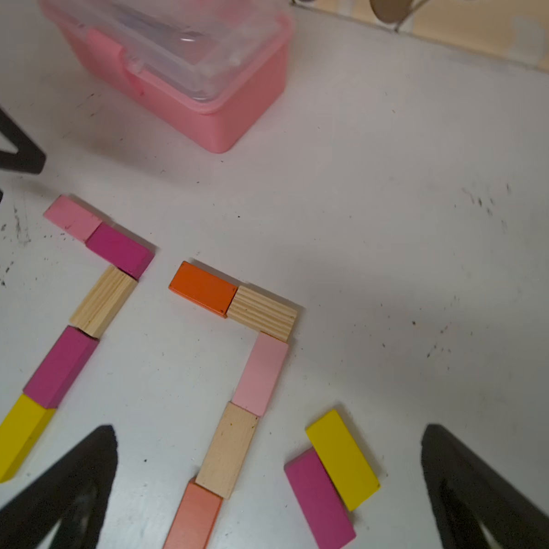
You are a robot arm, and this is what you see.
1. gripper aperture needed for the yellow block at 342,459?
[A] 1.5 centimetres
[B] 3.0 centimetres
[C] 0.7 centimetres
B
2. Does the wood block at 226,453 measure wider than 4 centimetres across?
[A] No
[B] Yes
A
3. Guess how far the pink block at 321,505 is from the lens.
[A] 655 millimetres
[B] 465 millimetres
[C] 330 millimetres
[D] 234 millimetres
D
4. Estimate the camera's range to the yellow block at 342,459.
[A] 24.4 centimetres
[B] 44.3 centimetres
A
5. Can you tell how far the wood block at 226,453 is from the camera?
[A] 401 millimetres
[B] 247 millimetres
B
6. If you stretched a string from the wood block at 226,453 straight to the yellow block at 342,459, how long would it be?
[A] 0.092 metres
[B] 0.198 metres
A
